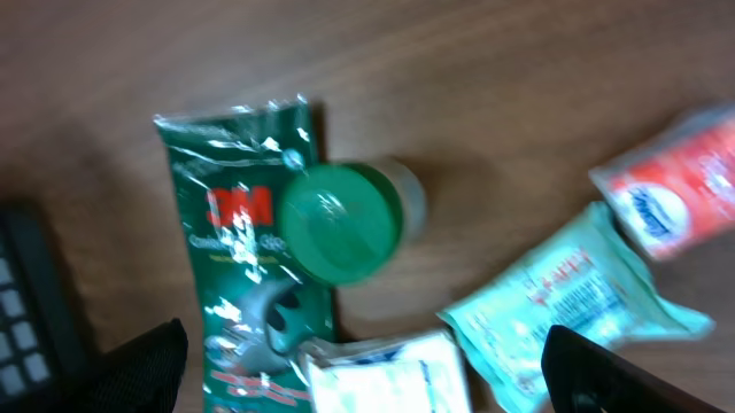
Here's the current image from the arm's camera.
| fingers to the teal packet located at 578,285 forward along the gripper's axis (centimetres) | 10 |
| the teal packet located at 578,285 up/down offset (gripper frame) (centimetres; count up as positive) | -5 |
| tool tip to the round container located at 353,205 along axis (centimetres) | 10 |
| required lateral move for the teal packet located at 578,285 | right |
